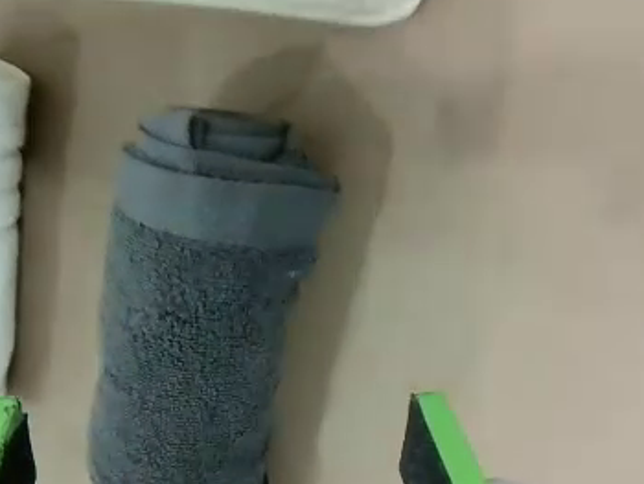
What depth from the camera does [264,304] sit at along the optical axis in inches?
8.98

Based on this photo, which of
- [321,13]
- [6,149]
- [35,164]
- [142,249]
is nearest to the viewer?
[142,249]

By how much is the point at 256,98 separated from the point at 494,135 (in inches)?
3.97

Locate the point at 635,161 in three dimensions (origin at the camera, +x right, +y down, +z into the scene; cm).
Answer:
(11.8, -3.0, 23.0)

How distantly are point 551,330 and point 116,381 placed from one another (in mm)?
167

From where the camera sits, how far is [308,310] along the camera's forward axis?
0.940 ft

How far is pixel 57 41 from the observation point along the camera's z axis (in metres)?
0.314

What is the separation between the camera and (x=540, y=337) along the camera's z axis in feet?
0.830

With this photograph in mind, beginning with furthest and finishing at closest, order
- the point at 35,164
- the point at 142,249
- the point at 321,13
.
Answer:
the point at 35,164 → the point at 321,13 → the point at 142,249

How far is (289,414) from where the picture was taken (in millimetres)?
299

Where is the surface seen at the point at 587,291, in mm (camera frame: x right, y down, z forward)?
(103, 19, 244)

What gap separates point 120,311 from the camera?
0.231 m

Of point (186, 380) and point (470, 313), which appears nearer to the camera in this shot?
point (186, 380)

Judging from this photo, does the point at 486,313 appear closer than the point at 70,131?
Yes

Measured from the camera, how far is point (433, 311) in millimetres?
267

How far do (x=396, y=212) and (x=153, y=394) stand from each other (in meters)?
0.117

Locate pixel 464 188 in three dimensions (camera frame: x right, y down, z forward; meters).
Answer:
(0.056, -0.021, 0.255)

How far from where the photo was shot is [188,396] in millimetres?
229

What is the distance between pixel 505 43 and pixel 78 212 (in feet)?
0.721

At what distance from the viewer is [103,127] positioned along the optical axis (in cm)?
31.1

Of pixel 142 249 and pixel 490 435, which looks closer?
pixel 142 249

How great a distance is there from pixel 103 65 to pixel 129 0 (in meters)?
0.034

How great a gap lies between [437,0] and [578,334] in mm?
139
